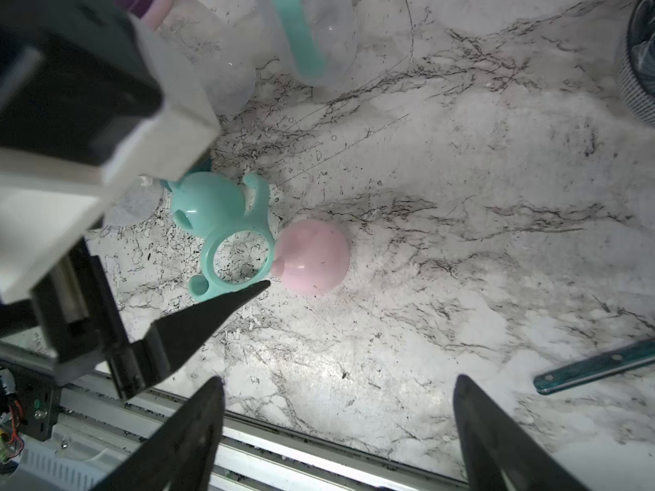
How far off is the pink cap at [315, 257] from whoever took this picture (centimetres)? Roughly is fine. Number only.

23

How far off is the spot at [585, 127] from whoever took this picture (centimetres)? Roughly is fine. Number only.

21

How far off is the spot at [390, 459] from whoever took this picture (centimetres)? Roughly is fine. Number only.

25

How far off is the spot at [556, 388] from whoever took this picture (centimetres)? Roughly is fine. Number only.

20

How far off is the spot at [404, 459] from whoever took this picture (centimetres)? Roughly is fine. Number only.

24

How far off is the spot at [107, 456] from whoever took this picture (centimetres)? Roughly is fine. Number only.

35

